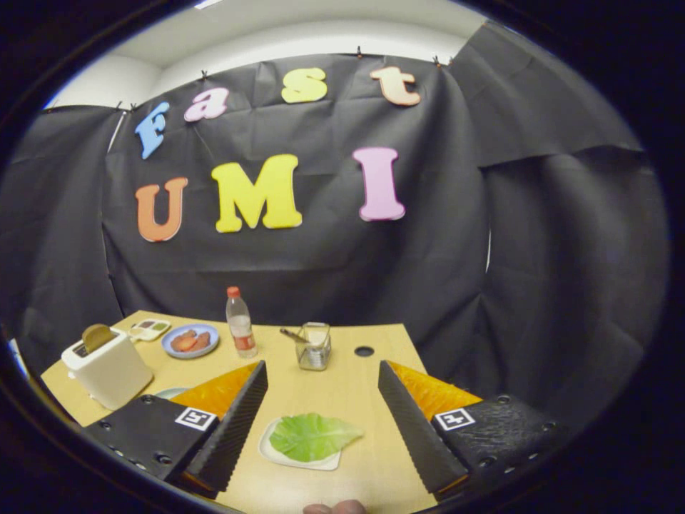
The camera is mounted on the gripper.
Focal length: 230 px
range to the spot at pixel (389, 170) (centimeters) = 77
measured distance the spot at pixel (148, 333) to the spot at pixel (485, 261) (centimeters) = 132
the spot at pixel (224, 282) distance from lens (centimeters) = 83
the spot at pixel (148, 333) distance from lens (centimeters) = 56
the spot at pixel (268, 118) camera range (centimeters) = 73
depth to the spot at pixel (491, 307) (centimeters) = 73
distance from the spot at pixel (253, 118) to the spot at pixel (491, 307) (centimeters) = 128
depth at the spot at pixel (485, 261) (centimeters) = 78
